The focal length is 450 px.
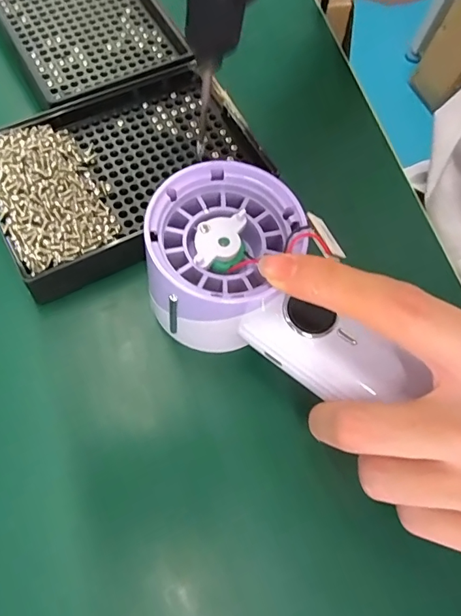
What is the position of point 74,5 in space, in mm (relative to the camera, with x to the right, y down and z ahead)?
(-96, -185, 277)

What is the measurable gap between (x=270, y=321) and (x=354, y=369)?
0.122 feet

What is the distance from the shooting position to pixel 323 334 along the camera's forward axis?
0.177 meters

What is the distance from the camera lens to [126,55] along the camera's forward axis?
0.870 feet

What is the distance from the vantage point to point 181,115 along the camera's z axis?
0.251m

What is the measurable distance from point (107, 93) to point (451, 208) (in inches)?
8.96

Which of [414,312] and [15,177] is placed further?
[15,177]

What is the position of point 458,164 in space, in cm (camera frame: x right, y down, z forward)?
(14.4, -9.0, 29.8)

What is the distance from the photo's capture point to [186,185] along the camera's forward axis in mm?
183

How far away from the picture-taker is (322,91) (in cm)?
35.3

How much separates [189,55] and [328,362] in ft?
0.627

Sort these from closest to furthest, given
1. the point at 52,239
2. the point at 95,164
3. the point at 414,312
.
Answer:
the point at 414,312 < the point at 52,239 < the point at 95,164

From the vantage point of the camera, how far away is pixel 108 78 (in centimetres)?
25.7

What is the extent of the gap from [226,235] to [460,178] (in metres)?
0.197

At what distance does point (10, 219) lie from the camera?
0.201m

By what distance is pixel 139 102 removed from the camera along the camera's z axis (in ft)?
0.821

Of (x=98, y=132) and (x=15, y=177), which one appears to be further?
(x=98, y=132)

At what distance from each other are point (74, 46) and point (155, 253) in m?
0.174

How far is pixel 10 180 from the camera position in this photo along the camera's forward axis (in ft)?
0.684

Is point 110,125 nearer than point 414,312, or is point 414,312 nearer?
point 414,312

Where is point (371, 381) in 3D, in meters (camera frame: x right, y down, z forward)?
(0.053, 0.028, 0.174)

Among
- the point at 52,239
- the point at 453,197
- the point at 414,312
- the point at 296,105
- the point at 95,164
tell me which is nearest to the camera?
the point at 414,312
